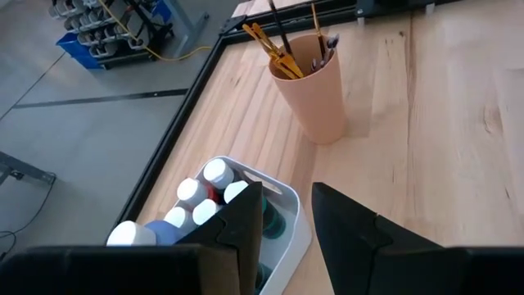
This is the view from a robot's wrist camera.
[INFO] the peach cup @ (313, 86) target offset from the jaw tips: right 4.2 cm, then up 2.3 cm, then forward 19.1 cm
